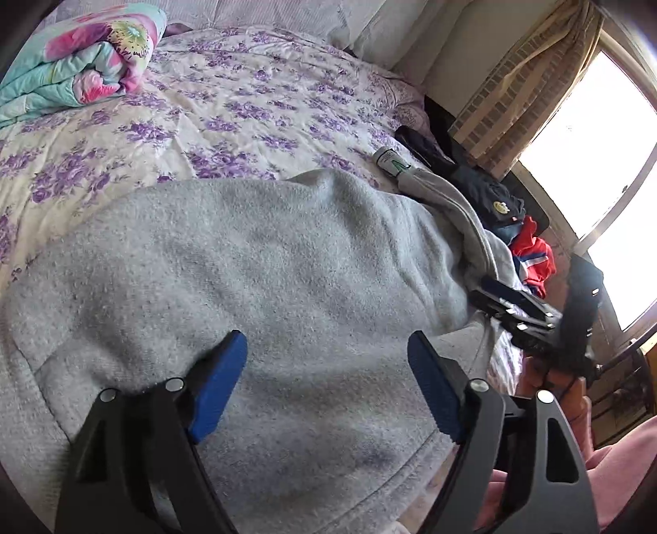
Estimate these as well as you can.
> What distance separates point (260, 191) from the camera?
Roughly 15 cm.
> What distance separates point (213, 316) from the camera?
Roughly 11 cm.
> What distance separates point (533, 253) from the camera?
Roughly 51 cm.
